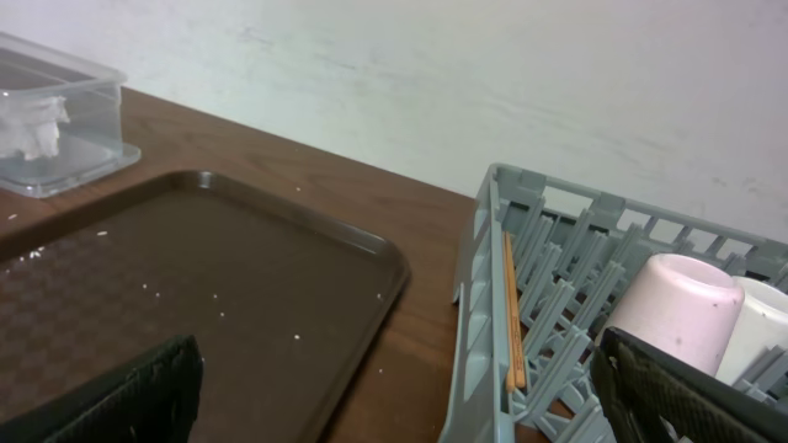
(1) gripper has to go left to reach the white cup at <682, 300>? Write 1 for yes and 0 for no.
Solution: 0
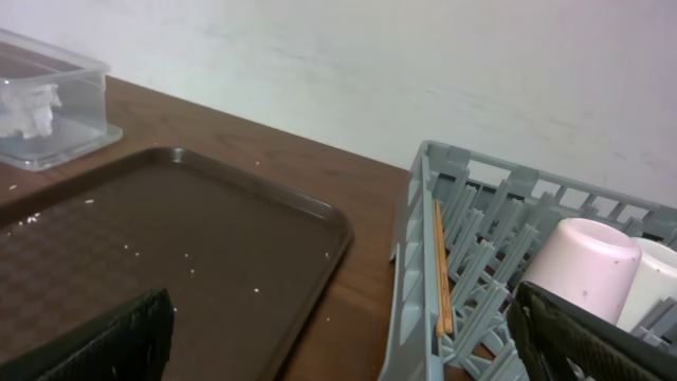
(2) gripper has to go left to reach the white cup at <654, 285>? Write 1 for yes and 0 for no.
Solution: 0
